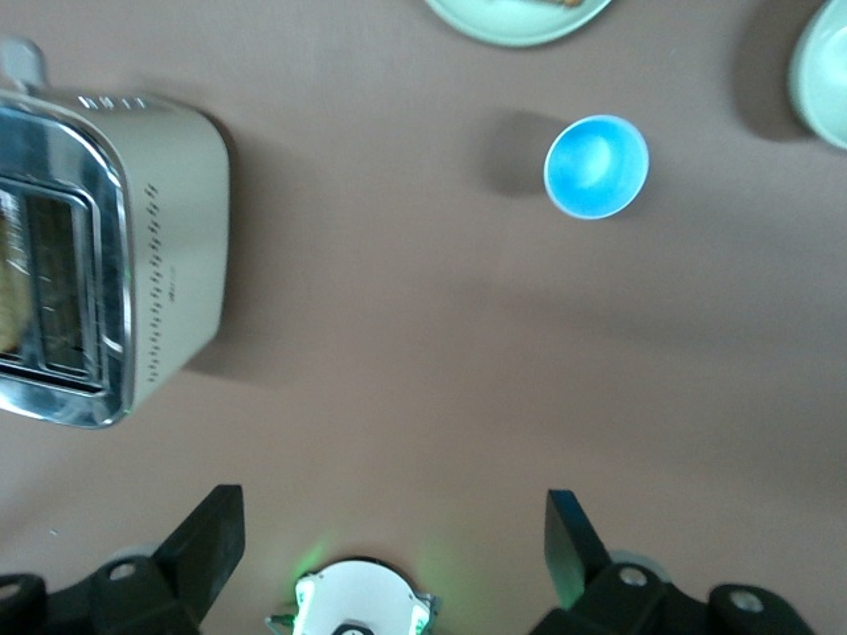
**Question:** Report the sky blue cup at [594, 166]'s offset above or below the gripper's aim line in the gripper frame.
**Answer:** The TCP, moving up or down in the gripper frame to center on the sky blue cup at [594, 166], needs to go 17.8 centimetres up.

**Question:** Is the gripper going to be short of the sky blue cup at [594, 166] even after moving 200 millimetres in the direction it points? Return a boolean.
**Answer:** true

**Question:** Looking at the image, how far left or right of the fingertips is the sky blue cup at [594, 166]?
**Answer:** 16.1 centimetres to the right to line up with the sky blue cup at [594, 166].

